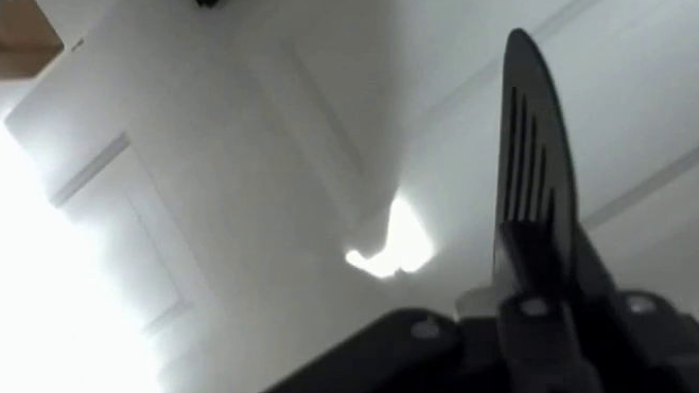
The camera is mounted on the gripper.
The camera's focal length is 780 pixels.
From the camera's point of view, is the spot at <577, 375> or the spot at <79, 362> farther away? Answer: The spot at <79, 362>
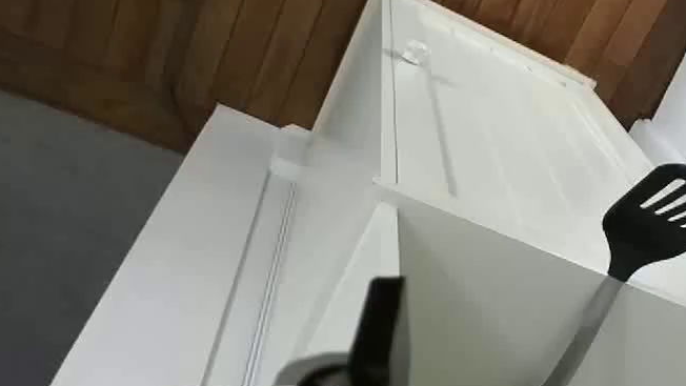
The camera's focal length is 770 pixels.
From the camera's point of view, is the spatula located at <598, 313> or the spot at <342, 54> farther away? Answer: The spot at <342, 54>
